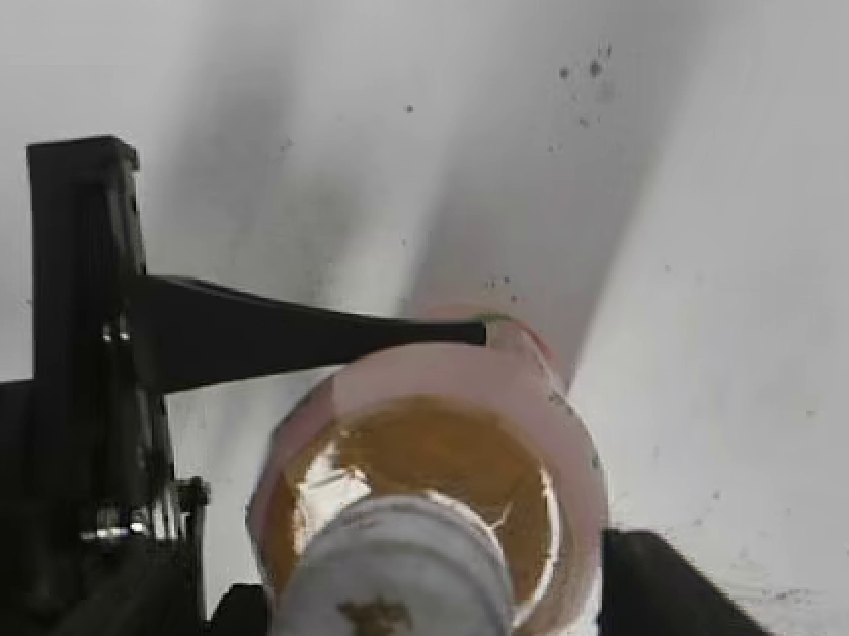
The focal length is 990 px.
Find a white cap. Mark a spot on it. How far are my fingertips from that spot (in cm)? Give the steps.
Where the fingertips would meet: at (401, 607), depth ≈ 12.1 cm
White cap: at (394, 618), depth ≈ 11.6 cm
Ahead = object depth - fingertip depth = 11.6 - 12.1 = -0.5 cm
Right of the fingertips ≈ -0.1 cm
Down from the fingertips ≈ 0.0 cm
Total distance = √(ahead² + right² + down²) = √((-0.5)² + (-0.1)² + 0.0²) = 0.5 cm
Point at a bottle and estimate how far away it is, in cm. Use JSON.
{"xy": [367, 529], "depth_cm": 12.0}
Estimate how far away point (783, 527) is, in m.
0.327
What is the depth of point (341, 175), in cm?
32.7
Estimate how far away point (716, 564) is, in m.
0.333
